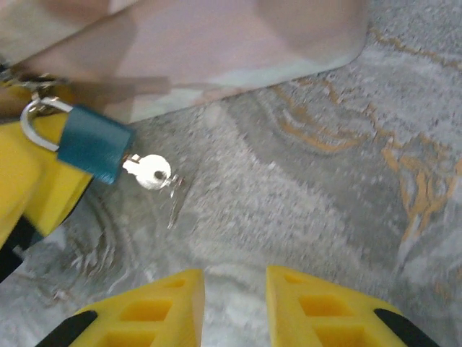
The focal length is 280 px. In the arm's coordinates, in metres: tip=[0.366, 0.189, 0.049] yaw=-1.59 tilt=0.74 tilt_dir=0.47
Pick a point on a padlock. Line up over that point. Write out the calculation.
Padlock: at (95, 142)
Where the gripper would land: (264, 268)
Error right in the image: about -0.052 m
Error up in the image: about 0.051 m
Image right, in the arm's axes = (cos(yaw), sin(yaw)) = (cos(-1.59), sin(-1.59)) = (-0.019, -1.000)
Image up, in the arm's axes = (-sin(yaw), cos(yaw)) = (1.000, -0.019)
Move = error right * image right + error up * image up = -0.052 * (-0.019, -1.000) + 0.051 * (1.000, -0.019) = (0.052, 0.051) m
New position = tip + move = (0.366, 0.189) + (0.052, 0.051) = (0.418, 0.240) m
Distance to move = sqrt(0.052^2 + 0.051^2) = 0.073 m
Lined up before moving (within 0.02 m)? 0.073 >= 0.02, so no
